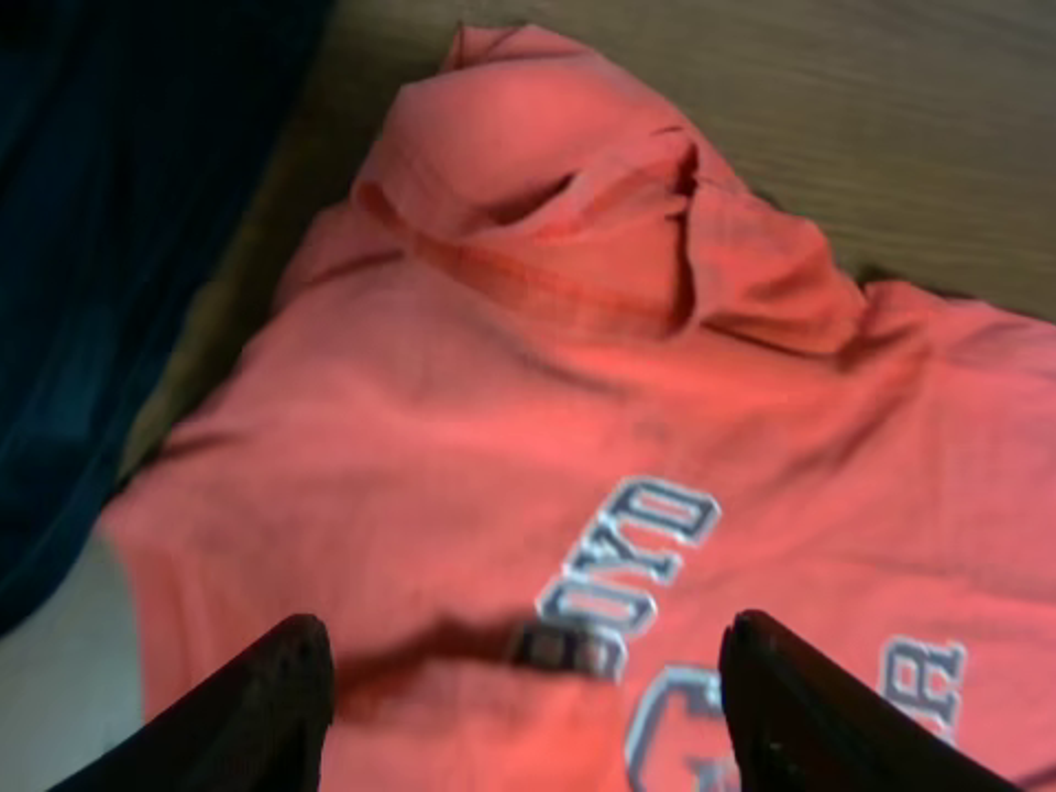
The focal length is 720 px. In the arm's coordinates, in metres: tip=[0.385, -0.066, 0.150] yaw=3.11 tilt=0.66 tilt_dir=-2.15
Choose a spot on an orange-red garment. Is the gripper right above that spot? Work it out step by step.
Orange-red garment: pixel (575, 416)
Spot straight below the gripper: (351, 537)
Offset right in the image: about 0.078 m
Offset up in the image: about 0.041 m
Image right, in the arm's axes = (cos(yaw), sin(yaw)) = (cos(3.11), sin(3.11)) = (-1.000, 0.032)
Image up, in the arm's axes = (-sin(yaw), cos(yaw)) = (-0.032, -1.000)
Move = offset right * image right + offset up * image up = 0.078 * (-1.000, 0.032) + 0.041 * (-0.032, -1.000) = (-0.079, -0.039) m
Goal = tip + move = (0.385, -0.066) + (-0.079, -0.039) = (0.306, -0.105) m
Distance to move = sqrt((-0.079)^2 + (-0.039)^2) = 0.088 m
Lined up (within 0.02 m)? 0.088 >= 0.02, so no
